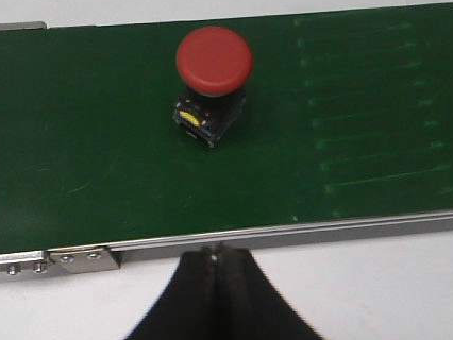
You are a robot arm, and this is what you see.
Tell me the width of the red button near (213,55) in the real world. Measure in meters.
0.038
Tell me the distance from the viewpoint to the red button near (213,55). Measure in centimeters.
26.1
